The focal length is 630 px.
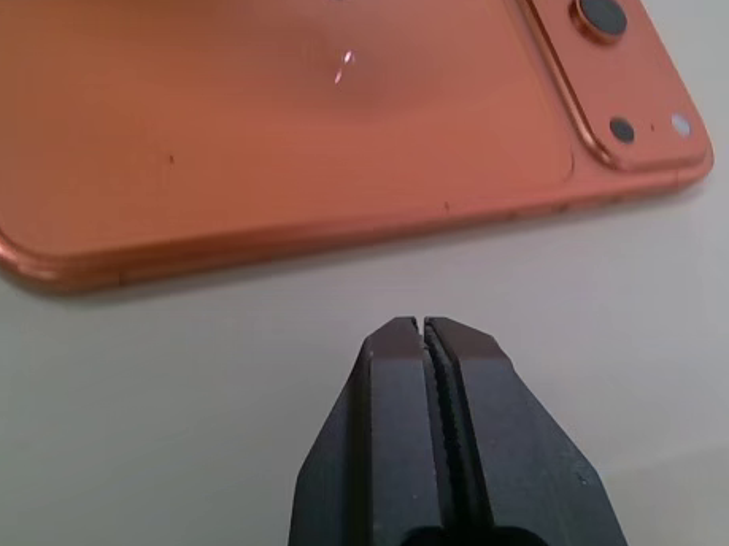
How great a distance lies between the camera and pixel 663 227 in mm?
158

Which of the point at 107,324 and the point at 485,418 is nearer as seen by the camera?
the point at 485,418

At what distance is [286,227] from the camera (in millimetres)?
118

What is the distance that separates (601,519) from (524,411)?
0.044ft

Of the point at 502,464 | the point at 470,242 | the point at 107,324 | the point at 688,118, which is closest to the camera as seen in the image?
the point at 502,464

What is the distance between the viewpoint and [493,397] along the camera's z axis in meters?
0.070

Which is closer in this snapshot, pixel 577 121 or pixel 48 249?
pixel 48 249

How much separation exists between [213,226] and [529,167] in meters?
0.077

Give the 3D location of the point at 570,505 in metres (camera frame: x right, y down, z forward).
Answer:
(0.020, 0.023, 0.060)

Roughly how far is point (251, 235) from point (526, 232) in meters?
0.064

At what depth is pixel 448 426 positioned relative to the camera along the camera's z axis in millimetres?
69

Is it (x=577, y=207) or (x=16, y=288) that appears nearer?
(x=16, y=288)

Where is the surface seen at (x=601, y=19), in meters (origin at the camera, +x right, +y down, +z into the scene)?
(0.064, -0.069, 0.172)

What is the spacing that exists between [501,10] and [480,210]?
0.215 feet

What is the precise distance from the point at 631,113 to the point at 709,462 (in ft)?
0.295

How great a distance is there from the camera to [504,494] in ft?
0.195

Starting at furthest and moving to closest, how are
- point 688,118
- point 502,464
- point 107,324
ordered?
point 688,118 > point 107,324 > point 502,464

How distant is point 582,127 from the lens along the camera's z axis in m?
0.159

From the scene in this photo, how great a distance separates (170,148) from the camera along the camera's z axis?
0.116 metres

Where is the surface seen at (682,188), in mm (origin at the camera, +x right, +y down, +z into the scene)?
(85, -23, 167)

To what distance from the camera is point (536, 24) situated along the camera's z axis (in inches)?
6.71

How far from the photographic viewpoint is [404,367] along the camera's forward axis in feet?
0.248
